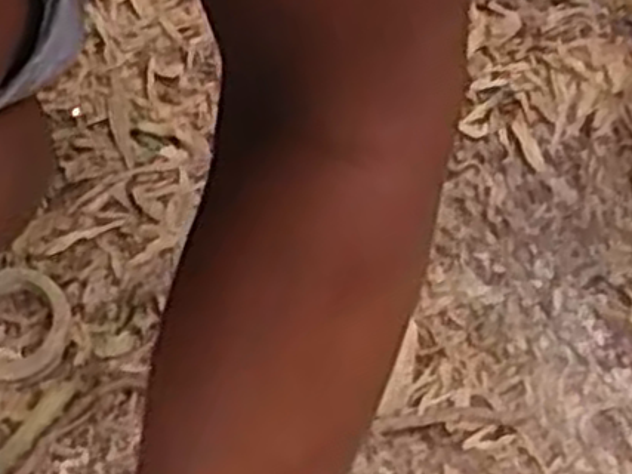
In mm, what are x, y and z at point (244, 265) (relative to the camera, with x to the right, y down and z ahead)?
(-21, 8, 316)

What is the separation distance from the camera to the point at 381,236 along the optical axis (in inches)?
11.97

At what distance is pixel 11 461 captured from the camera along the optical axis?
0.567 metres

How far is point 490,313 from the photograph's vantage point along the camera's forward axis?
0.630 m

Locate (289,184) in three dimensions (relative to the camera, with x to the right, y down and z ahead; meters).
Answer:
(-0.008, -0.015, 0.302)

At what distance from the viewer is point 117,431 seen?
583mm

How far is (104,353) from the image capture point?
23.74 inches

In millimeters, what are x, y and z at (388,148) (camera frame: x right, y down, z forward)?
(19, -23, 286)

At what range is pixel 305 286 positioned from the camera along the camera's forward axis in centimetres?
31.3

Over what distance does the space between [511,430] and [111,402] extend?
216 mm

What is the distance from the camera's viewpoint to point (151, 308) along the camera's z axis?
61.4 cm

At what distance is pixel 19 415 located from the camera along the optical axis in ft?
1.927

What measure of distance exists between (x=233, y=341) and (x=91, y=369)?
297mm

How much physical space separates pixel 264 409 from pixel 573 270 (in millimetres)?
369

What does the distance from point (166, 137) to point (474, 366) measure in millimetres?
231

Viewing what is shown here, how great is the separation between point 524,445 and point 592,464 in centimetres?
3.7

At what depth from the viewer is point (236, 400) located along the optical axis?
0.329 m

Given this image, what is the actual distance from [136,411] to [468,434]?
17.8 centimetres
